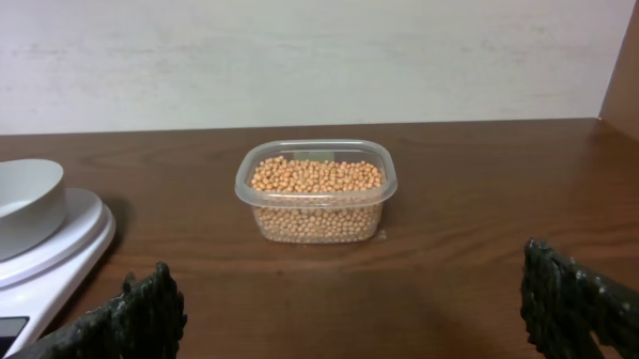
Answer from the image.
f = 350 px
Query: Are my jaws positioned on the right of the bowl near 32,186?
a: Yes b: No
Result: a
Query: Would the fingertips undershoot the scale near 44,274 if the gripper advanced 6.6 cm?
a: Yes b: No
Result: a
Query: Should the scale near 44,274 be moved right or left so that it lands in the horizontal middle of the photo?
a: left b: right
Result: b
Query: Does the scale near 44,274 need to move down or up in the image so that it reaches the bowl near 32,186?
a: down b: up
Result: b
